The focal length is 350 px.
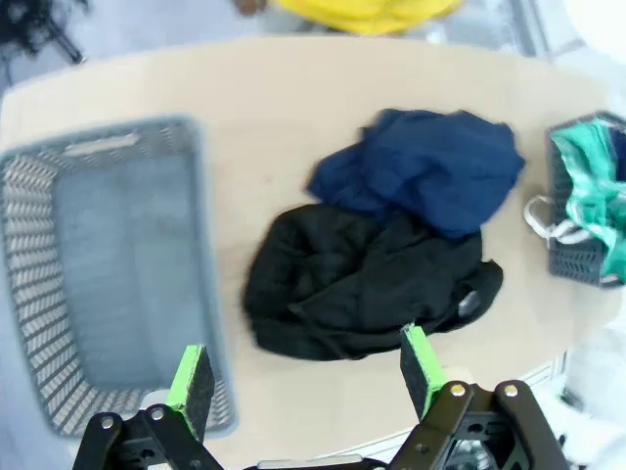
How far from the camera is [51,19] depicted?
755 mm

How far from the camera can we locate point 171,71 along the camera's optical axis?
38.8 centimetres

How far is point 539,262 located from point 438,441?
1.945ft

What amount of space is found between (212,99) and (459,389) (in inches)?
16.27

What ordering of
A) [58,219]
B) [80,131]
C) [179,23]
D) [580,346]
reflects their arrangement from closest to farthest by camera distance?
[80,131]
[58,219]
[179,23]
[580,346]

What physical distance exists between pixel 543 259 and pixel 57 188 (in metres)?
0.765

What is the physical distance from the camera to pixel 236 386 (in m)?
0.430

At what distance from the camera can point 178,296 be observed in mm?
406

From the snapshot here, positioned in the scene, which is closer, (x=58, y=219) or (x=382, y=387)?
(x=58, y=219)

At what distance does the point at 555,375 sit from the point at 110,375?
103.1 cm

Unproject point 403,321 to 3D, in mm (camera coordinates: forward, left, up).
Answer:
(393, -105, -96)

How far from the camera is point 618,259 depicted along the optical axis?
1.331 ft

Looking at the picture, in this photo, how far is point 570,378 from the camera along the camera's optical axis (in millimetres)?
1595

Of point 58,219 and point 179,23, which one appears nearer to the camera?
point 58,219

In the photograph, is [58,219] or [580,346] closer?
[58,219]

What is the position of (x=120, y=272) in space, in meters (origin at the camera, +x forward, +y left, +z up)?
(0.387, 0.234, -0.042)

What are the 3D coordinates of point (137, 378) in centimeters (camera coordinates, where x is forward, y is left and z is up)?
(39.6, 22.8, -18.2)

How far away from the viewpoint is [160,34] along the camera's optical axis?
1146mm

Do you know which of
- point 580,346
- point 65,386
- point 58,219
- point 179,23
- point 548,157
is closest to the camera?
point 65,386

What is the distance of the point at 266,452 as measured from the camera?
1.457ft

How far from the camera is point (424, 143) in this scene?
36.2 cm

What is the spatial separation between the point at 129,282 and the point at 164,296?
1.88 inches

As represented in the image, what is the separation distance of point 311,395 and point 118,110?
452 millimetres
